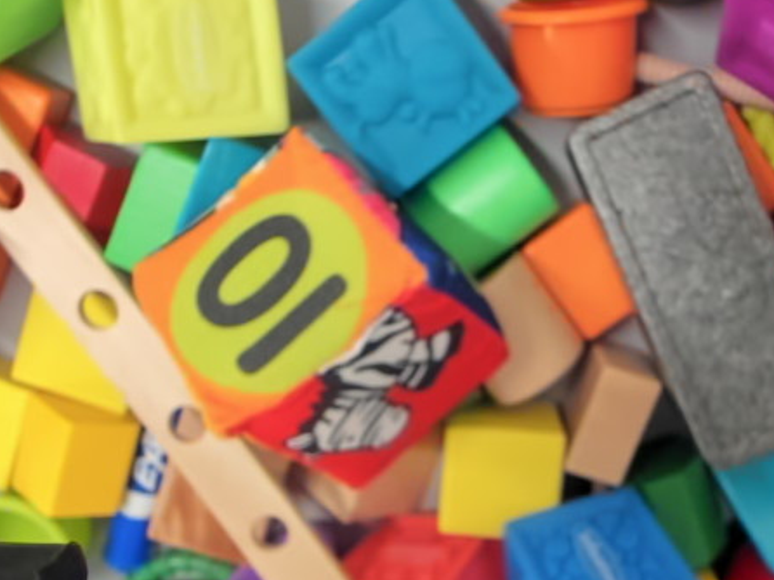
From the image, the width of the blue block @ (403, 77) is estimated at five centimetres.
